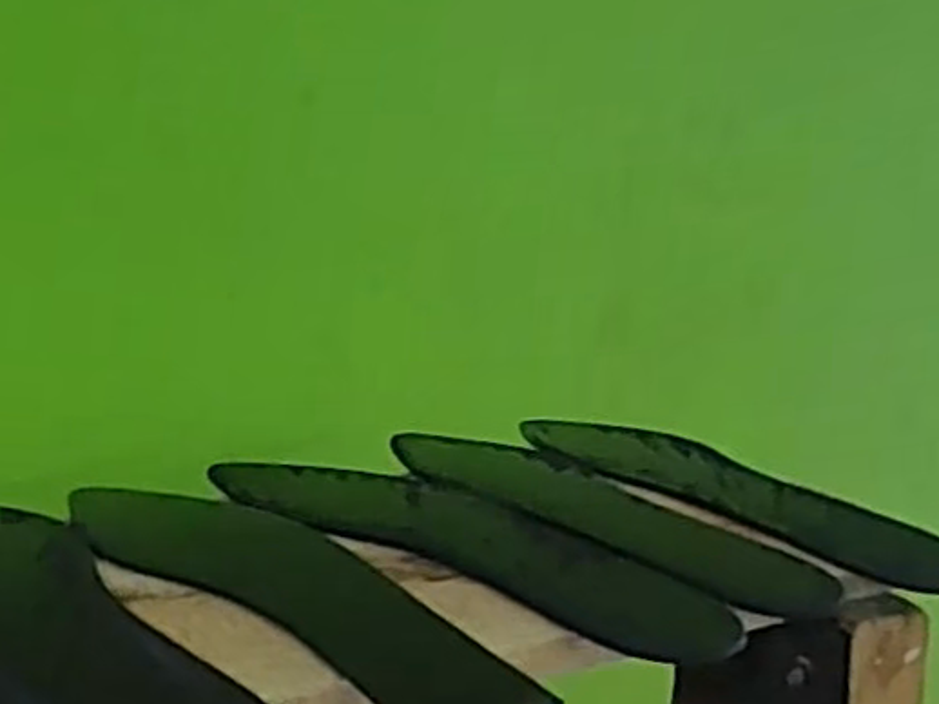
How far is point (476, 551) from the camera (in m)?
0.43
